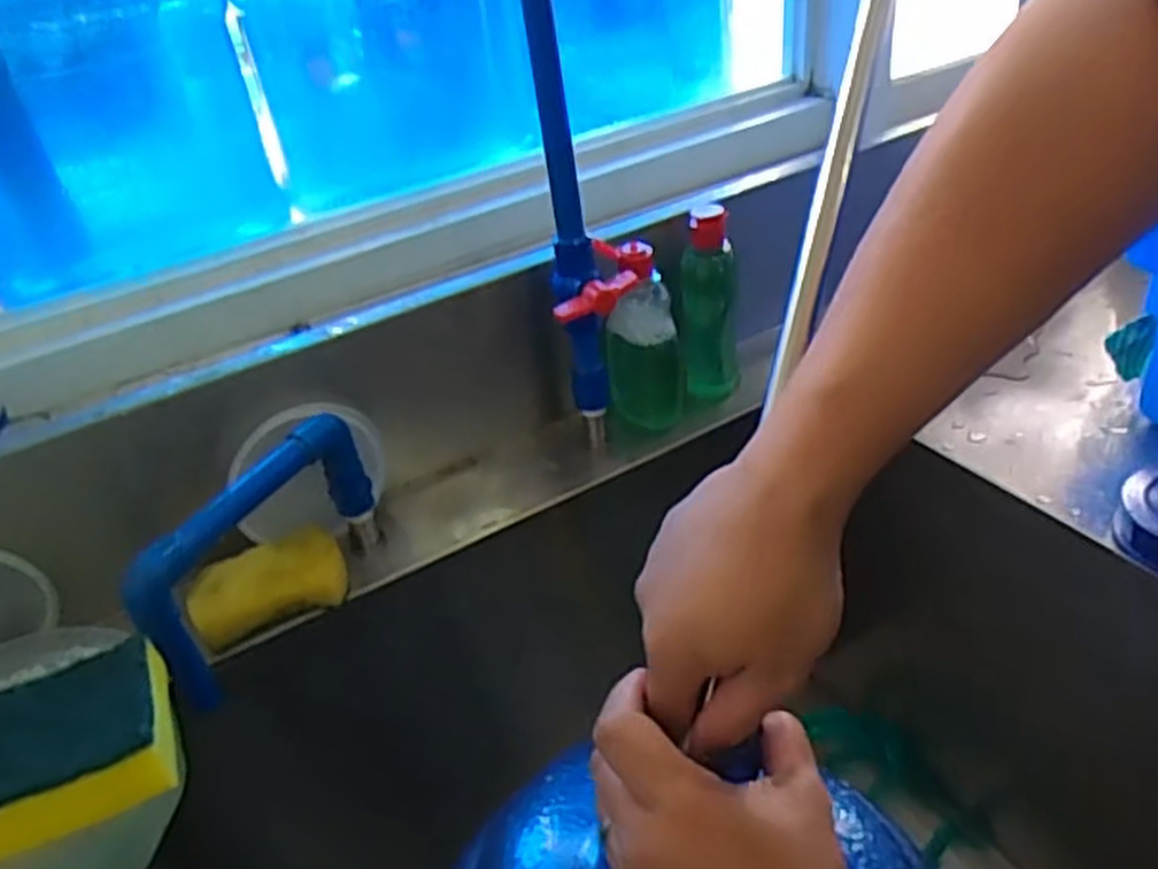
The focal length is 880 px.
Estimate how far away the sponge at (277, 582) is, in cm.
60.6
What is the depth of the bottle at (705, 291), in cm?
74.0
